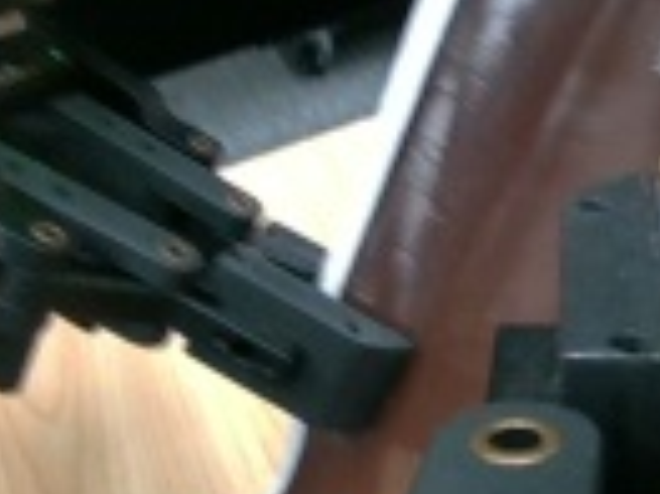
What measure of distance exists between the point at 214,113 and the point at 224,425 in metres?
1.273

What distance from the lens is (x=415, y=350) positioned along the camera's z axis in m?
0.216

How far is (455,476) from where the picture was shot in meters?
0.070

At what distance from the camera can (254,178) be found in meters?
0.440

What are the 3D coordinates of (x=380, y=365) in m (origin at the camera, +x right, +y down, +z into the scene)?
(0.010, 0.022, 0.212)

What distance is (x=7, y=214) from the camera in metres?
0.208

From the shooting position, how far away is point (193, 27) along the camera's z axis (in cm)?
146.0

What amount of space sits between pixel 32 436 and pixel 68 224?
0.170 meters

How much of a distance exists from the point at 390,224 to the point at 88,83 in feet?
0.274

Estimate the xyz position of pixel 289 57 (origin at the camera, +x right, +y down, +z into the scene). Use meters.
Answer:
(-0.051, -0.280, 1.669)

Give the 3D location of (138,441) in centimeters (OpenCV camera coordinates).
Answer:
(-5.3, 5.7, 34.9)

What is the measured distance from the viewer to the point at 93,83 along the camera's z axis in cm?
25.8

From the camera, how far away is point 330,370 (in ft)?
0.698

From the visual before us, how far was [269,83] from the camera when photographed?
1628mm

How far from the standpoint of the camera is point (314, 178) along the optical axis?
1.419ft
